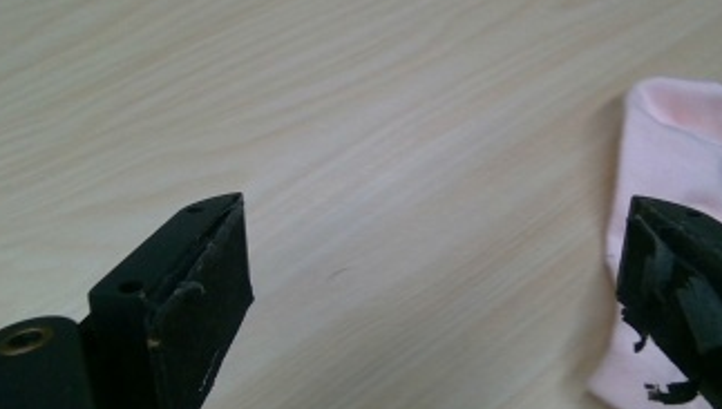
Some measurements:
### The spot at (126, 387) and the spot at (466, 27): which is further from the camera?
spot at (466, 27)

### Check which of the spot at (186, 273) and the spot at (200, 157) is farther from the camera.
spot at (200, 157)

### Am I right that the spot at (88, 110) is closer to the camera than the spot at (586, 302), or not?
No

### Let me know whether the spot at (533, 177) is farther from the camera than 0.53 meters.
No

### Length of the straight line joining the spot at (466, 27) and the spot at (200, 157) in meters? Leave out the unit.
0.153

